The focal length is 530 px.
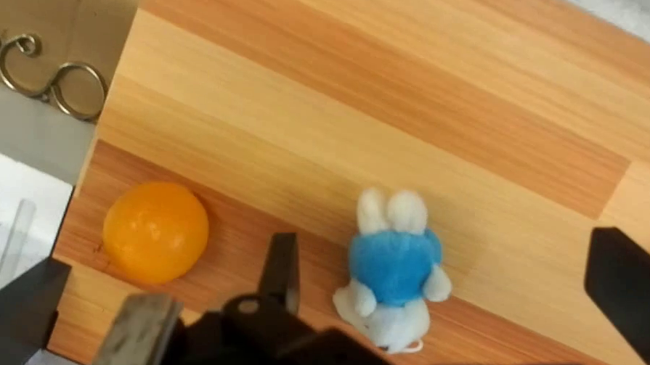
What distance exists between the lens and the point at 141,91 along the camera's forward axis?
0.819ft

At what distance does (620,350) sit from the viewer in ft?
0.832

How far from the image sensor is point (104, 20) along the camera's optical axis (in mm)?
349

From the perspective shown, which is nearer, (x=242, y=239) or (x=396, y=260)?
(x=396, y=260)

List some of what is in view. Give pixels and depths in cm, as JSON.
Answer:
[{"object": "worktop", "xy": [511, 137], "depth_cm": 23.8}]

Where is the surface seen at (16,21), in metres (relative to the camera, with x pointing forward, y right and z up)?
(0.354, -0.195, 0.102)

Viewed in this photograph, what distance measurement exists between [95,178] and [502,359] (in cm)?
21.6

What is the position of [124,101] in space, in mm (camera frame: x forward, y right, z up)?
(251, -91, 37)

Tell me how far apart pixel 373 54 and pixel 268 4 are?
0.051 metres

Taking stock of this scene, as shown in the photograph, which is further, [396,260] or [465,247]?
[465,247]

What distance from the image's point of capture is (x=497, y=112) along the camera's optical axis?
23.7cm

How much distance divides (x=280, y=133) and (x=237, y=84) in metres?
0.029

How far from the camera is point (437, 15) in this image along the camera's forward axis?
23.2cm

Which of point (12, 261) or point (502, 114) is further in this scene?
point (12, 261)

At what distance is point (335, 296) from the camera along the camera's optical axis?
9.79 inches

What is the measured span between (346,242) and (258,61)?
0.093 meters

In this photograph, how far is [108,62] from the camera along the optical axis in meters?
0.355

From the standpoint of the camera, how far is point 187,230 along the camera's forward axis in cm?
22.9
